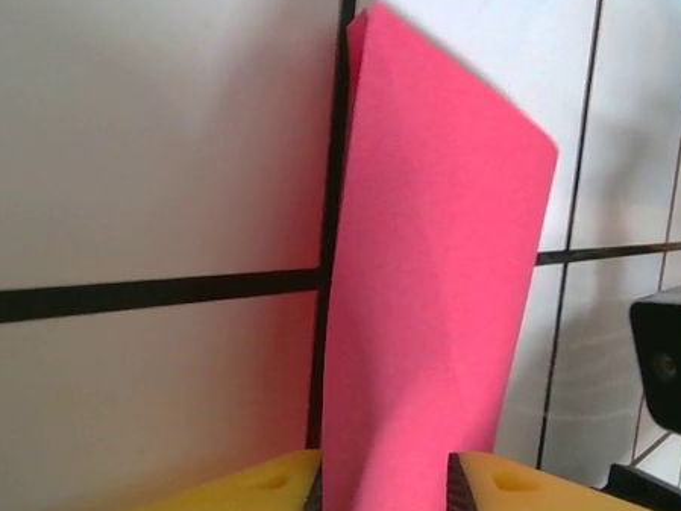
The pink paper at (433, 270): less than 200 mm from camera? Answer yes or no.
Yes
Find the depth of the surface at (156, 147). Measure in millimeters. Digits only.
81
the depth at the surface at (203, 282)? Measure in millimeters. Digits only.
90
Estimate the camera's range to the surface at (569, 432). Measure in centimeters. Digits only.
20.0
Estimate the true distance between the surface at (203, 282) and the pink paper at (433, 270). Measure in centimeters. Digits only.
5.2
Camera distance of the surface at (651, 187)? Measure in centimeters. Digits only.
22.2
